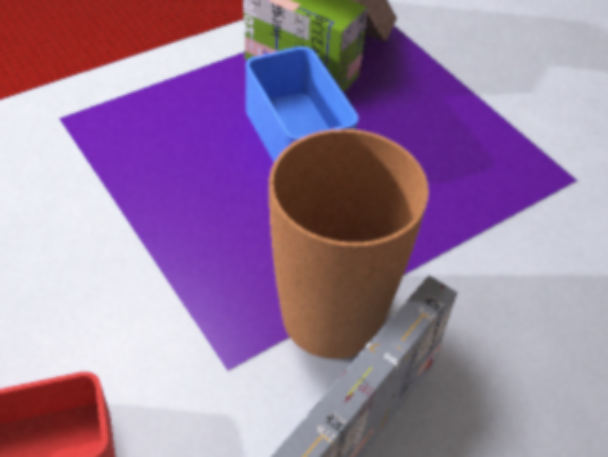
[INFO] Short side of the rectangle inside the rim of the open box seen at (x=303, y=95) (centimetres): 5.0 cm
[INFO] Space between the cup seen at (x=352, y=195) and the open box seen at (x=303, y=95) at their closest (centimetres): 7.7 cm
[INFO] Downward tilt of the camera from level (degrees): 50 deg
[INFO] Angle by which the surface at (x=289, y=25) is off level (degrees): 90 deg
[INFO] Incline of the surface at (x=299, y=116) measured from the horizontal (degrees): 0 deg
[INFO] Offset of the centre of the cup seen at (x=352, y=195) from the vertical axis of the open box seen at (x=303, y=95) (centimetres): 16.4 cm
